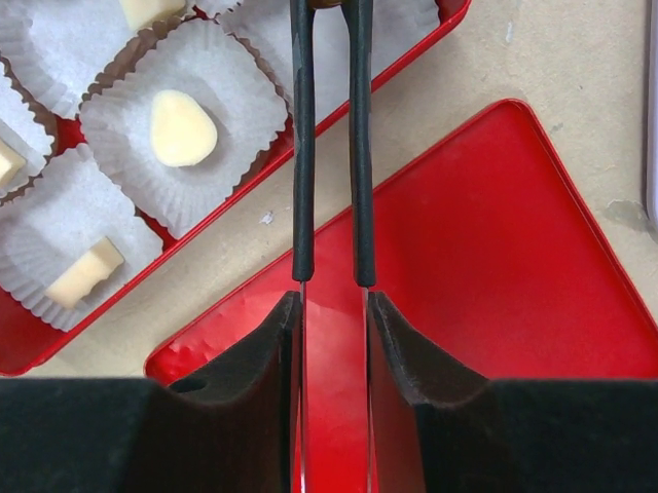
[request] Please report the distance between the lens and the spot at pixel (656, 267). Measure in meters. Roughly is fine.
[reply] 0.24
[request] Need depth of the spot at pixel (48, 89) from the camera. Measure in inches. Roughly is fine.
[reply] 8
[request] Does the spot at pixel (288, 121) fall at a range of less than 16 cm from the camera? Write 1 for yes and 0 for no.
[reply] 0
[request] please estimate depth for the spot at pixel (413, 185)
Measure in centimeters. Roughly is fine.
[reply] 23
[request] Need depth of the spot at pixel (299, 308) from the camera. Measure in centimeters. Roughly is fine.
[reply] 13
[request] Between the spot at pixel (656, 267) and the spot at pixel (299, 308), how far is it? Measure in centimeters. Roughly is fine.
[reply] 23
